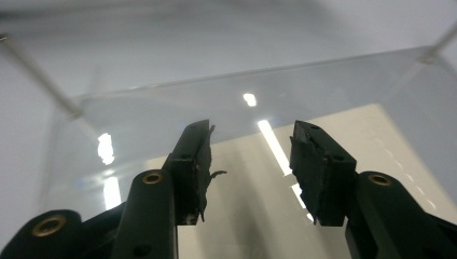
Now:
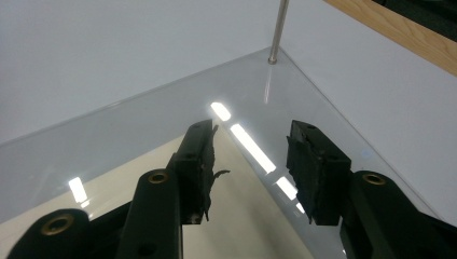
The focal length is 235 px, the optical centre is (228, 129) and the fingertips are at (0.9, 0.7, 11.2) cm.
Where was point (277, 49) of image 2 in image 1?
[437, 51]
